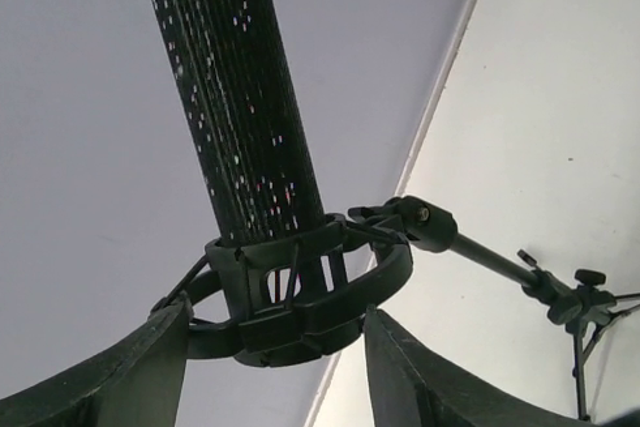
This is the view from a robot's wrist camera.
Operator: Would taping a card over the right half of the image leave the tripod stand at (x=580, y=306) mostly uncovered?
Robot: No.
Operator: If you were aiming the camera, would you swing it right or left to put the tripod stand at (x=580, y=306) dead centre?
Robot: Right.
